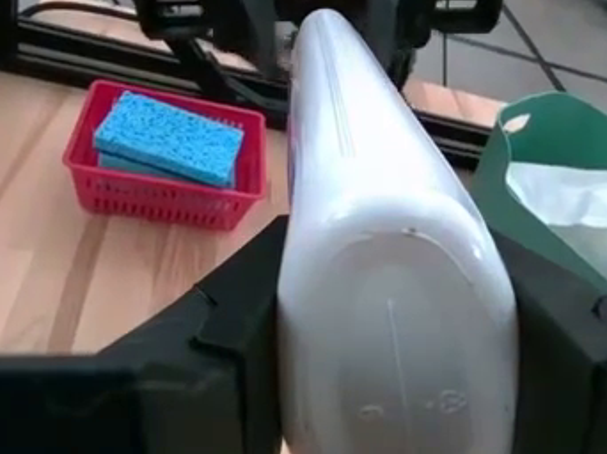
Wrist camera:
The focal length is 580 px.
With the gripper opened to 0.07 metres, will the red basket fit between the fingers?
A) No
B) Yes
A)
Depth check: which is nearer the camera, the red basket or the small white labelled bottle?
A) the small white labelled bottle
B) the red basket
A)
